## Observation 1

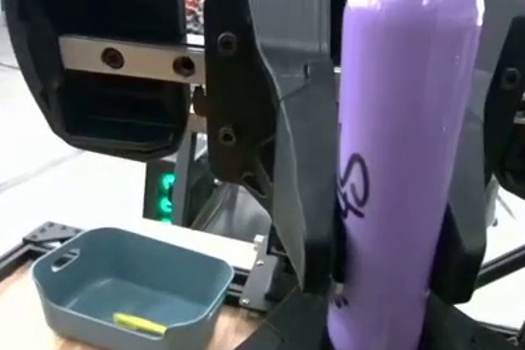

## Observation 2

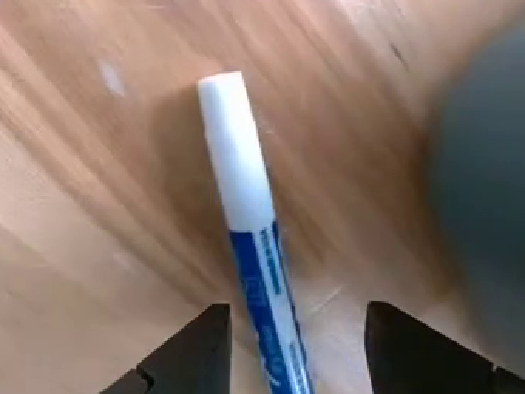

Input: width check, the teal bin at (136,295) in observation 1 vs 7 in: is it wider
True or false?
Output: True.
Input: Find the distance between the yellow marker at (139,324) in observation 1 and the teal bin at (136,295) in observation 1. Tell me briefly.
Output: Straight line: 3.6 in.
